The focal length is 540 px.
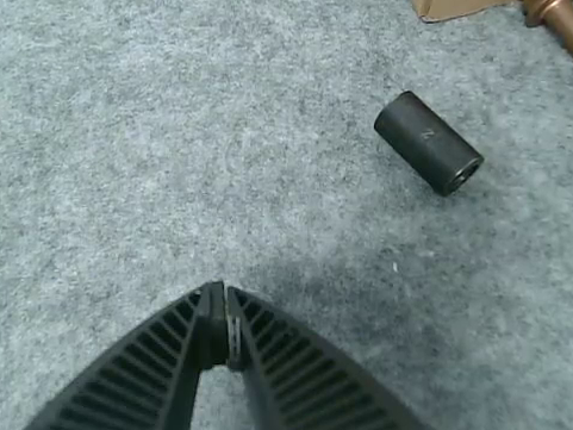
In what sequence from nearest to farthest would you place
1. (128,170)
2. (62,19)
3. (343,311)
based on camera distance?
(343,311)
(128,170)
(62,19)

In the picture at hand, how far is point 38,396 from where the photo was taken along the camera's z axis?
0.162 m

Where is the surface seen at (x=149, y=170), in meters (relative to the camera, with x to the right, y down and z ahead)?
(-0.049, -0.016, 0.192)

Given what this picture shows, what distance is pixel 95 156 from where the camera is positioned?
0.194 meters

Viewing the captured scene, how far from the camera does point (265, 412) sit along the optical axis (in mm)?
94

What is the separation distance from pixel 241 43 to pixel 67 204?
92mm

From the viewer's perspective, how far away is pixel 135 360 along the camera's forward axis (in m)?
0.098

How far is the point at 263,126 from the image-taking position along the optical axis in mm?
198

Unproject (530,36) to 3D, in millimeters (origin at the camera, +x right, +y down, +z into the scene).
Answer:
(94, -69, 213)

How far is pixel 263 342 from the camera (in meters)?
0.112

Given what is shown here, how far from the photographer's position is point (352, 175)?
0.622 ft

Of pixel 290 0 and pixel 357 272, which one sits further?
pixel 290 0

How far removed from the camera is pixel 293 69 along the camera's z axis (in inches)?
8.22

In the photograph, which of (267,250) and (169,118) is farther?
(169,118)

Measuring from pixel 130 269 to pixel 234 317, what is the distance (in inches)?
2.84

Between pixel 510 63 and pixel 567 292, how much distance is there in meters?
0.088

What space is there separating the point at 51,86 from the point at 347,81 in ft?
0.379
